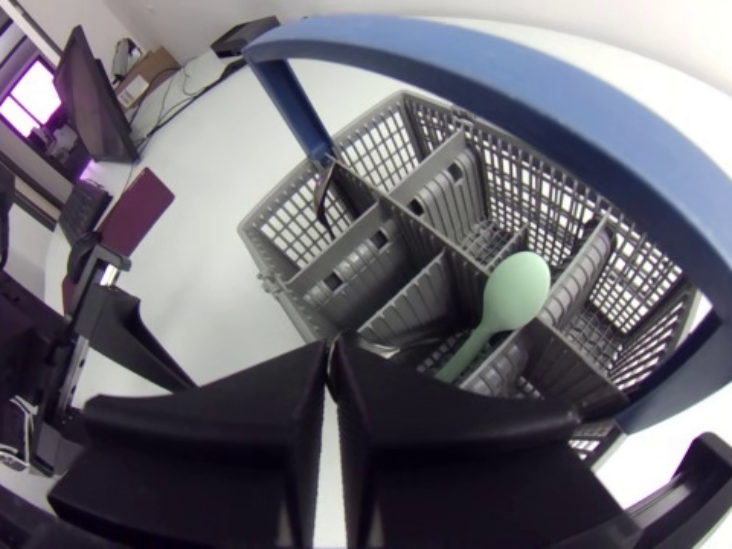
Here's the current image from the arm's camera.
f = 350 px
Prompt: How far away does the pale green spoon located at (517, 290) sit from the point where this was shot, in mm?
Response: 120

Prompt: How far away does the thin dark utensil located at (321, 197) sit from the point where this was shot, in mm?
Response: 194

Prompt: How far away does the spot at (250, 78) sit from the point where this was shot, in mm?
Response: 636

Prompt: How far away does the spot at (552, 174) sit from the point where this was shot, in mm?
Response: 157

